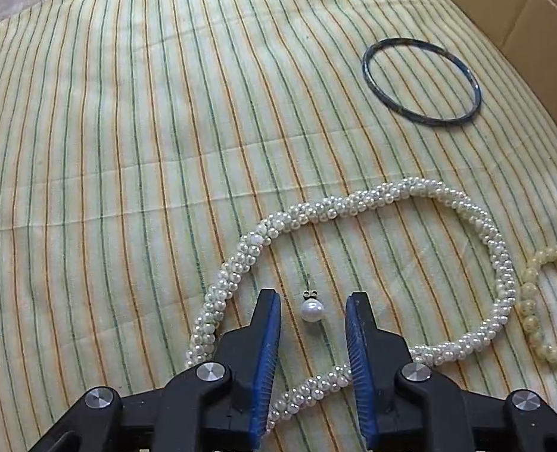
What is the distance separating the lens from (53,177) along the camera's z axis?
5.69 inches

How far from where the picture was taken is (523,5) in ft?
0.516

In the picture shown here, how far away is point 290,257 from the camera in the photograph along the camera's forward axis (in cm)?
13.7

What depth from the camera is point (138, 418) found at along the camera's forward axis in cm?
6.7

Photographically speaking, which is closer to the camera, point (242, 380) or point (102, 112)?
point (242, 380)

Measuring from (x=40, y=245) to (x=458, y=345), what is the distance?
0.565ft

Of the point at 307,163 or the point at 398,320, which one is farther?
the point at 307,163

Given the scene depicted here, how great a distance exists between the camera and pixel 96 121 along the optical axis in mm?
156

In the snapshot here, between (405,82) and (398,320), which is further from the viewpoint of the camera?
(405,82)

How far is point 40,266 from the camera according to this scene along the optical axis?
0.128 meters

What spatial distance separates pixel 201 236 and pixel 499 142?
15.6 cm

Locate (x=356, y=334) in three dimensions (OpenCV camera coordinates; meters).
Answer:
(0.020, 0.029, 0.094)

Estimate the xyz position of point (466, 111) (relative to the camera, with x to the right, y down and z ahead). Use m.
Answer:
(0.100, -0.061, 0.172)

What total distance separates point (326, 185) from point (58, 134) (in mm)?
132

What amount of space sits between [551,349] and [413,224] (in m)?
0.088

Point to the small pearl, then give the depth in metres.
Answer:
(311,310), 0.126 metres

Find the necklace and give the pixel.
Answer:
(499,262)

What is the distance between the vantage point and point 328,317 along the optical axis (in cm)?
13.0

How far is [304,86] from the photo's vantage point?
0.170m
